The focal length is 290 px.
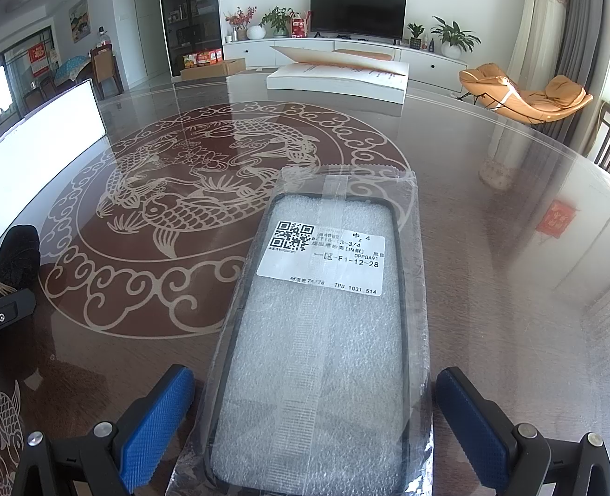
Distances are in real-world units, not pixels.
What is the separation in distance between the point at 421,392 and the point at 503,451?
0.043m

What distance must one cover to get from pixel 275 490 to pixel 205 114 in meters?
0.416

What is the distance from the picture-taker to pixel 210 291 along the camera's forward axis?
0.153 meters

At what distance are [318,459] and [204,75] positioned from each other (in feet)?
10.592

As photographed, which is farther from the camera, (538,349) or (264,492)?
(538,349)

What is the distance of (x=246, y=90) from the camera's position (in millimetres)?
427

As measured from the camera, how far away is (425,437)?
0.078 meters

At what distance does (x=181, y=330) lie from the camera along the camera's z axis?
0.445 feet

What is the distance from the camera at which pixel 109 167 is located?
0.277 metres

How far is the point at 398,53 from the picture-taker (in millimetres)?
2082

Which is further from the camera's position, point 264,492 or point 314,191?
point 314,191

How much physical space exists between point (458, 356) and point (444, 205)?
0.125 m

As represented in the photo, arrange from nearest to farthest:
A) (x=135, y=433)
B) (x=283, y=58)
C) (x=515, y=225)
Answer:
(x=135, y=433) < (x=515, y=225) < (x=283, y=58)

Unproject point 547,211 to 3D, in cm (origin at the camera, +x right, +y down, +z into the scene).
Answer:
(23.9, -4.6, 20.8)

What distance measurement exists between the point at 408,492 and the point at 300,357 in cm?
6.5

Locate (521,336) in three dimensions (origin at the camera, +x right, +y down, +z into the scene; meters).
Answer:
(0.126, 0.047, 0.125)

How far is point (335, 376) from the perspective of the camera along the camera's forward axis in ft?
0.310

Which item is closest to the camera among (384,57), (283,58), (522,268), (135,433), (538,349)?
(135,433)

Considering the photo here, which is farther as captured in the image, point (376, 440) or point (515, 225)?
point (515, 225)

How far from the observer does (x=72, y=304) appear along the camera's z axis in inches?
5.79

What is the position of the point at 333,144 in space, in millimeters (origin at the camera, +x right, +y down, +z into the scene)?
(27, -103, 267)

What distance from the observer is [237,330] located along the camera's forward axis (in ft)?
0.359

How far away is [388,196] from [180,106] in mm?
407
